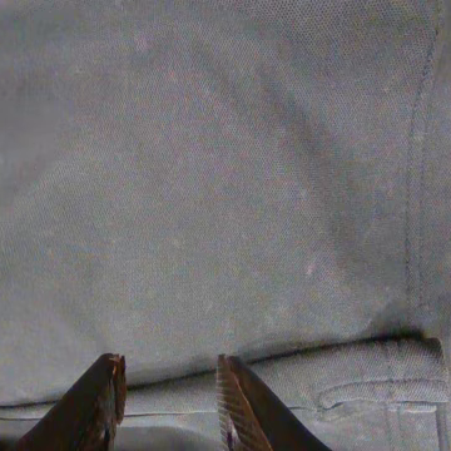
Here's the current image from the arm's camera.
From fingertips to the grey-black fabric at 139,179, what's the distance? In metres, please. Round it.
0.11 meters

